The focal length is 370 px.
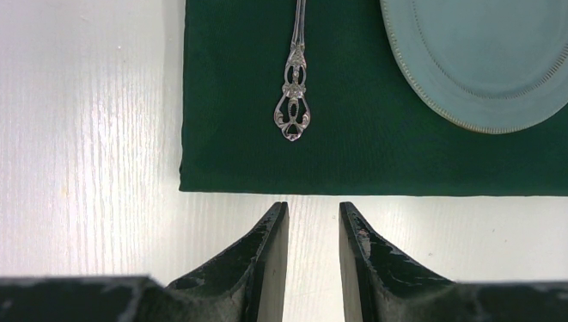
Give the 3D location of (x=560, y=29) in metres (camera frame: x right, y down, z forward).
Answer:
(0.230, -0.109, 0.286)

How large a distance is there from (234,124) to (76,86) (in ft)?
0.304

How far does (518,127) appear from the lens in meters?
0.285

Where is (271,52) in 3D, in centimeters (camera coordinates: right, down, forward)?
(-0.8, -7.0, 24.2)

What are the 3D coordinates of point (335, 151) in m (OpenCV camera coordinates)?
(0.038, -0.007, 0.266)

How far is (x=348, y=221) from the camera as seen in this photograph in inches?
4.59

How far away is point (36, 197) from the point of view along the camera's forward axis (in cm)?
23.3

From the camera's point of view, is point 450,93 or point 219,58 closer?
point 219,58

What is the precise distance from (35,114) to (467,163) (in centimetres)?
30.4

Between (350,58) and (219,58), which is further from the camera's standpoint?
(350,58)

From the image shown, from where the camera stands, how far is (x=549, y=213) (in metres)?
0.340

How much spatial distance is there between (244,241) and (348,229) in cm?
3.2

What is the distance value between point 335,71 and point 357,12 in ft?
0.142

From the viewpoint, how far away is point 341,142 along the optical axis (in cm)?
26.6

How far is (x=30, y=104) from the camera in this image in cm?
22.3

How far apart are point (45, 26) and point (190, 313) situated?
232mm

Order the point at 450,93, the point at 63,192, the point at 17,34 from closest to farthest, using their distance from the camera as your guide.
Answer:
the point at 17,34 < the point at 63,192 < the point at 450,93

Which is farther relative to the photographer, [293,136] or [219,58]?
[293,136]

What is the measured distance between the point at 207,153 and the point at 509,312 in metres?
0.225

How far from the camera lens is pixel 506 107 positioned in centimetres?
28.2

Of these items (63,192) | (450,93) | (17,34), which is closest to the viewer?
(17,34)

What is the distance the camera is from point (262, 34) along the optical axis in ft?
0.785

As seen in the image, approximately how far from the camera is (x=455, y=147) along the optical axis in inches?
11.41
